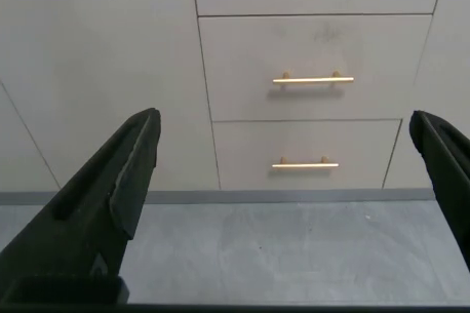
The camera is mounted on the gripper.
Of the brass bar handle located at (337,78) and the drawer located at (354,144), which is a longer way from the camera?
A) the drawer
B) the brass bar handle

A

how far away is the brass bar handle located at (337,78) from the drawer located at (354,144)
A) 363 millimetres
B) 188 millimetres

B

Length of the drawer located at (354,144) (longest side)?
A) 405 millimetres
B) 584 millimetres

A

